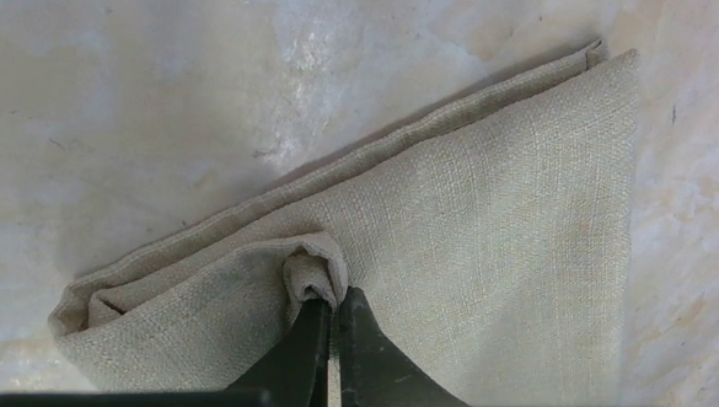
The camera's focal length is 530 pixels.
Behind pixel [212, 43], at a greater camera distance, sits pixel [63, 383], by 0.023 metres.
The z-distance from the camera to pixel [341, 321] is 0.120 metres.
Between pixel [542, 251] and pixel [62, 335], the one that lies farther from the camera is pixel [542, 251].
Pixel [660, 187] sits 0.203 metres from the camera.
From the look of it, pixel [282, 86] is 0.124 metres from the camera.
A string stretched from pixel [341, 321] to pixel [660, 187] would measure 0.147 metres.
A straight line from pixel [62, 335] to pixel [542, 251] would be 0.146 metres long.
